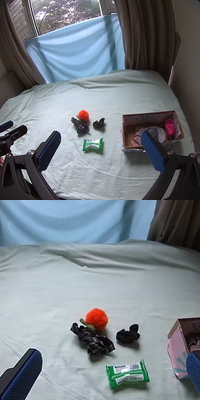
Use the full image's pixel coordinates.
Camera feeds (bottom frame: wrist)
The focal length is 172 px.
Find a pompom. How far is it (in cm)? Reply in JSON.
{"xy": [97, 319], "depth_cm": 51.7}
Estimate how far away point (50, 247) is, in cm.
79.6
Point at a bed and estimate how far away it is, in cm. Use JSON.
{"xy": [31, 298], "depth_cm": 60.1}
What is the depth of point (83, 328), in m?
0.514
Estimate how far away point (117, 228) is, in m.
1.079
